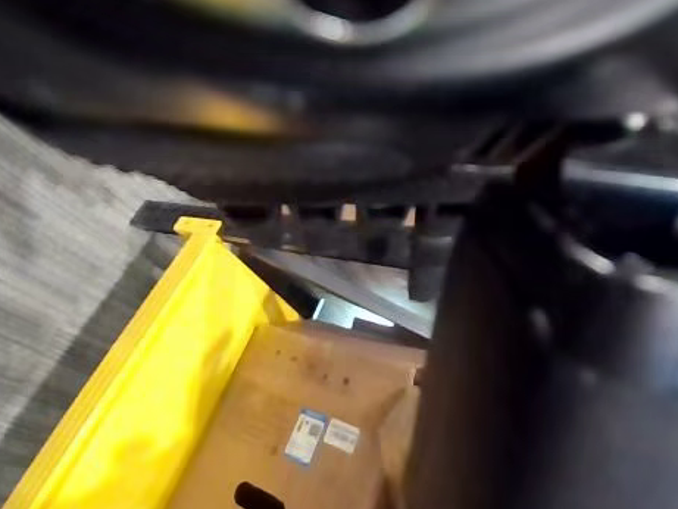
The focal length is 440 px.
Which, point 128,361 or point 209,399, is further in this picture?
point 209,399

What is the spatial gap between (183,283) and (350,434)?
30.3 cm

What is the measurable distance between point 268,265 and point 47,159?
13.79 inches

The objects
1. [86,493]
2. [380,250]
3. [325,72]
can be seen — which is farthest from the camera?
[86,493]

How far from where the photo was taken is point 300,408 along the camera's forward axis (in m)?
0.577

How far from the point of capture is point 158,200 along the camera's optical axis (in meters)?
0.800

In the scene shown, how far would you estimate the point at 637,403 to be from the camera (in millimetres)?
45

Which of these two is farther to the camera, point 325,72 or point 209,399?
point 209,399

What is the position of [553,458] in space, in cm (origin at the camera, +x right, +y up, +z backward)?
(2.6, -2.4, -5.0)

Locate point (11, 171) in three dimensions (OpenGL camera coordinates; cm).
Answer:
(-45.1, 11.3, -62.2)

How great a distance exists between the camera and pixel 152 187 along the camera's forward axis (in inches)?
31.08

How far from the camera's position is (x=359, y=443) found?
0.512 meters

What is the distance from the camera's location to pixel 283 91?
0.048 m

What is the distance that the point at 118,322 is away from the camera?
0.764 m

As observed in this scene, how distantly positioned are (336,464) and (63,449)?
32.5cm

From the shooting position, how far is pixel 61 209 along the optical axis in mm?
677

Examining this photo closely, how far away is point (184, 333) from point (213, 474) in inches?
7.81

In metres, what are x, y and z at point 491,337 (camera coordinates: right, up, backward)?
(0.020, -0.011, -0.057)

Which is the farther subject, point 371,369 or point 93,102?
point 371,369

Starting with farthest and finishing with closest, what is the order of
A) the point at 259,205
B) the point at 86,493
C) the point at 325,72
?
the point at 86,493 → the point at 259,205 → the point at 325,72

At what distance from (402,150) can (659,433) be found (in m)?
0.043

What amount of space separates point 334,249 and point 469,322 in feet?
0.208

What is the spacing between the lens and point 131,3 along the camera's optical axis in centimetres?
4.4
